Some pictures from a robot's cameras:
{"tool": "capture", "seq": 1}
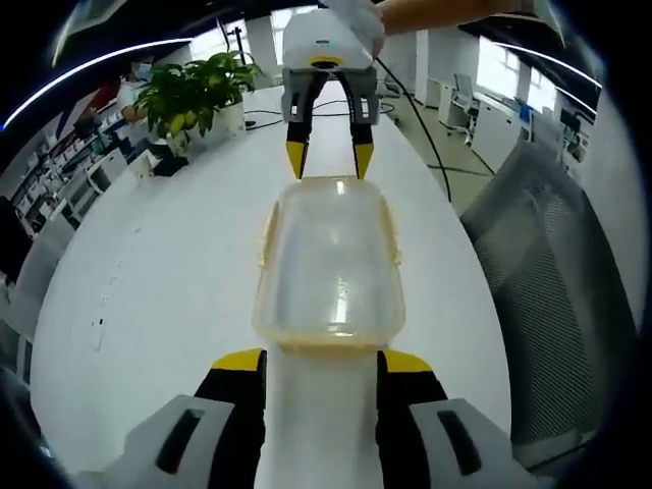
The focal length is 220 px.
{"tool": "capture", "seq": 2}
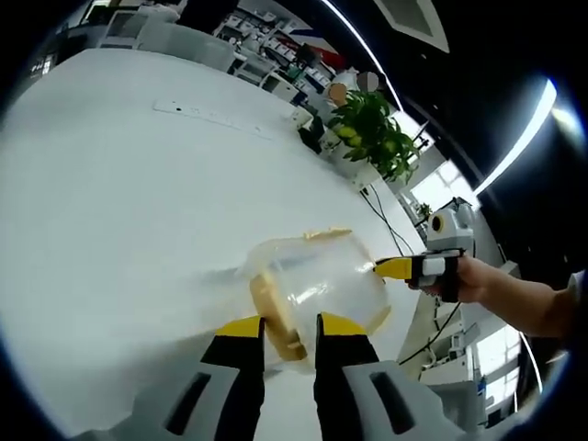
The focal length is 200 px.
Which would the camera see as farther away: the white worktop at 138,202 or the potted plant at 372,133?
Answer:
the potted plant
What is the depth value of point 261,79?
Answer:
90.6 inches
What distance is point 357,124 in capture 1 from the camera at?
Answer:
7.4 inches
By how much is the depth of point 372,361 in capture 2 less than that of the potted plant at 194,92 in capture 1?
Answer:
12.1 inches
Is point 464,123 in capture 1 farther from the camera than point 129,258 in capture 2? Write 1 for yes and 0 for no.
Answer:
1
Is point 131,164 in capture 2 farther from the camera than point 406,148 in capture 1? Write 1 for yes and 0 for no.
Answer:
0
